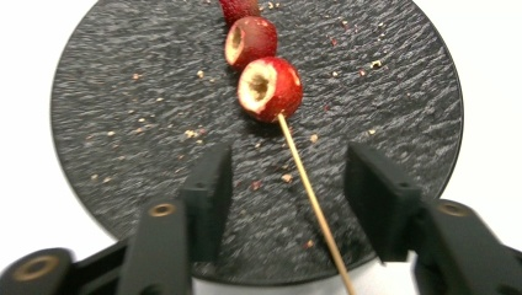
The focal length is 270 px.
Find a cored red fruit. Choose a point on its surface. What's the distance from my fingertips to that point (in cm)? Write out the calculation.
Where the fingertips would meet: pixel (284, 165), depth ≈ 11.4 cm
Cored red fruit: pixel (269, 87), depth ≈ 12.6 cm
Forward = object depth - fingertip depth = 12.6 - 11.4 = 1.2 cm
Right of the fingertips ≈ -0.6 cm
Down from the fingertips ≈ -3.6 cm
Straight-line distance = √(forward² + right² + down²) = √(1.2² + (-0.6)² + (-3.6)²) = 3.8 cm
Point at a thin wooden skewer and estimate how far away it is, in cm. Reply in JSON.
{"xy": [326, 232], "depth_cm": 10.9}
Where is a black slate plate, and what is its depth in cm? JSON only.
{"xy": [133, 97], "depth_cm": 13.9}
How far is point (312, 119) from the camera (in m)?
0.144
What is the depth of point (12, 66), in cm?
16.3
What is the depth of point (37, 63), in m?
0.165
